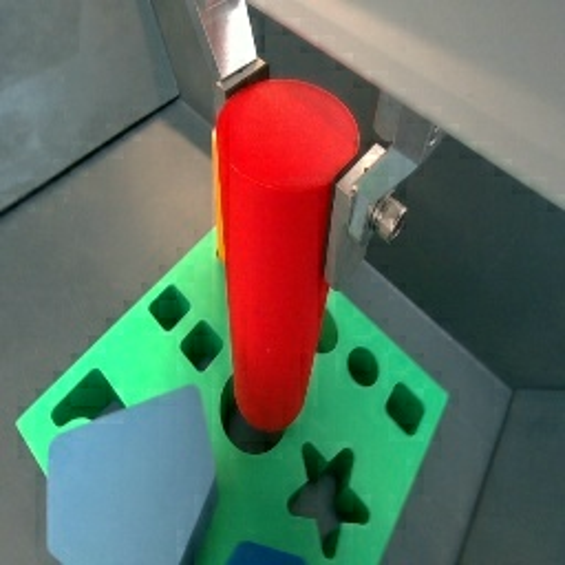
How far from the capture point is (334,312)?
0.985ft

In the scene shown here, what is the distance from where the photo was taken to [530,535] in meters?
0.25

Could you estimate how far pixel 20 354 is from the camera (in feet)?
1.01

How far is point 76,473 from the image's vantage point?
13.6 centimetres

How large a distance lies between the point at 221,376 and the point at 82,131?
312 millimetres

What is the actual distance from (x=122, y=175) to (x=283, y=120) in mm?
355

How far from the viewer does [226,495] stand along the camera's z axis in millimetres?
230

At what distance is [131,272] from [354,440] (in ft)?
0.82

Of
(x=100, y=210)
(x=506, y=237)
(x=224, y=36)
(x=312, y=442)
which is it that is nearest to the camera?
(x=224, y=36)

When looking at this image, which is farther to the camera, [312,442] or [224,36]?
[312,442]

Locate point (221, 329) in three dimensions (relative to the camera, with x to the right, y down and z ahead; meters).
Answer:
(-0.044, 0.029, 0.282)

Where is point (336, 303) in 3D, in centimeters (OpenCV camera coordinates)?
(5.3, 1.4, 30.4)

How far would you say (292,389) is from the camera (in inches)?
7.46

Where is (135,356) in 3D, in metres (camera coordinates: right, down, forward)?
(-0.109, 0.043, 0.266)

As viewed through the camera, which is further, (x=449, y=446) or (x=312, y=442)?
(x=449, y=446)

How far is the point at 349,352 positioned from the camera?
0.934ft

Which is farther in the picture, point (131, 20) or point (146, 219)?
point (131, 20)

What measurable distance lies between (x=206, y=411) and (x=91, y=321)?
6.06 inches

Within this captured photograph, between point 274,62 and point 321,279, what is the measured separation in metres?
0.30

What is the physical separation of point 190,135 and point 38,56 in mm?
179

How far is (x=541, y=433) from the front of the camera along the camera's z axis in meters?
0.29

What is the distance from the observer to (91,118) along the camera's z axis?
422 mm

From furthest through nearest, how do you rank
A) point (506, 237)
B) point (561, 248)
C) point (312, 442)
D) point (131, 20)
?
point (131, 20)
point (506, 237)
point (561, 248)
point (312, 442)
